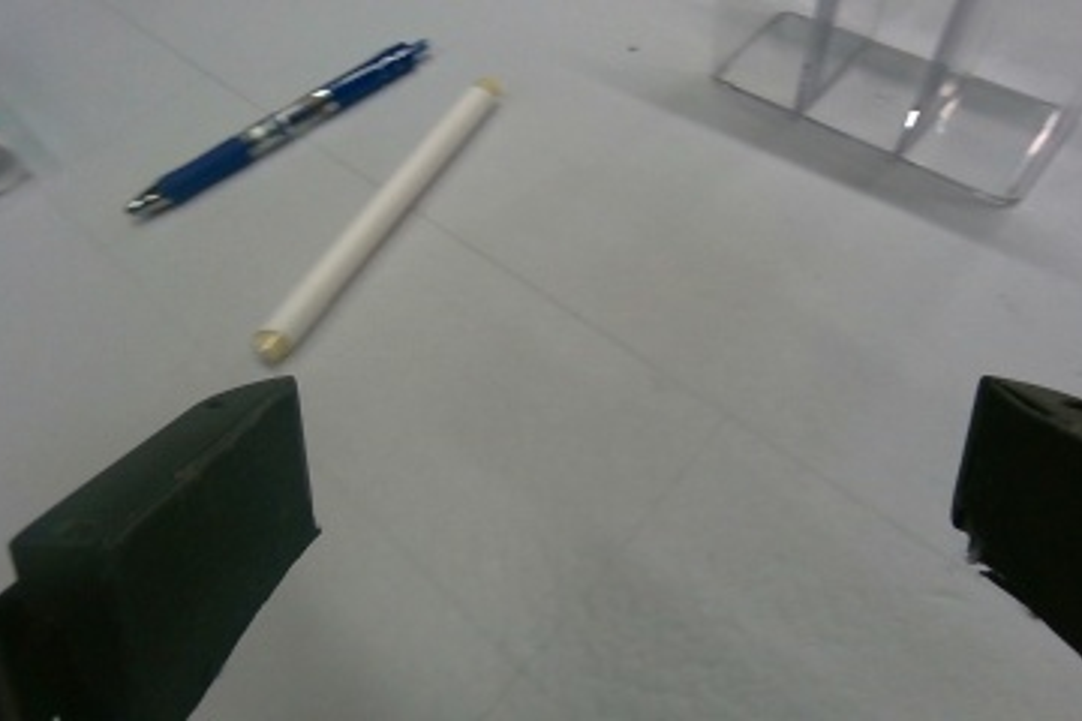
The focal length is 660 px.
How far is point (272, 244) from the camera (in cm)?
25.7
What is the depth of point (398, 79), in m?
0.300
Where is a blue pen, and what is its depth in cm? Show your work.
Location: (278, 124)
Endpoints: (131, 212), (426, 44)
Size in pixels = sqrt((426 - 131)^2 + (212 - 44)^2) = 339 px
Real size: about 14.7 cm
Depth = focal length * real size / size in pixels = 660 * 14.7 / 339 = 28.6 cm
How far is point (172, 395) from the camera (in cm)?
22.6
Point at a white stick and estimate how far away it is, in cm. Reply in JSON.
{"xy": [383, 211], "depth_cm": 24.5}
